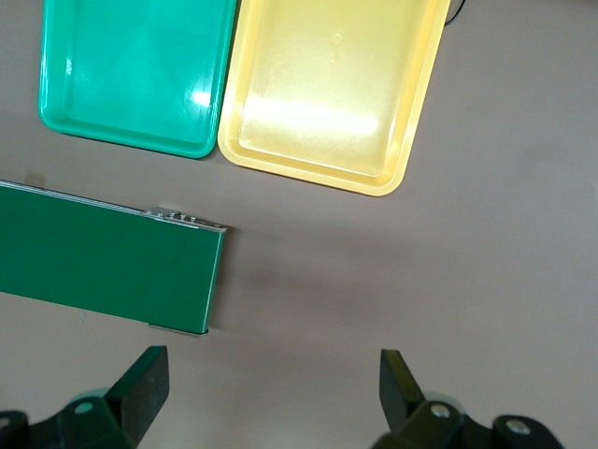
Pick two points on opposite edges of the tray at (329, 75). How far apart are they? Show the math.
Real size ≈ 26.3 cm
Edge pixels: (232, 57), (422, 100)
Size in the image = √((422 - 232)² + (100 - 57)²) = 195 px
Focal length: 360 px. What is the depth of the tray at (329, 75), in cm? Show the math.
Distance = focal length · real size / size in the image = 360 · 26.3 / 195 = 48.6 cm
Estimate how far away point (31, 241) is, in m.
0.49
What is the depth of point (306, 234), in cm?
54.9
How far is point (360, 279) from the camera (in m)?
0.56
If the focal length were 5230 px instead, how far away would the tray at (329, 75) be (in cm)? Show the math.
Distance = focal length · real size / size in the image = 5230 · 26.3 / 195 = 705.4 cm
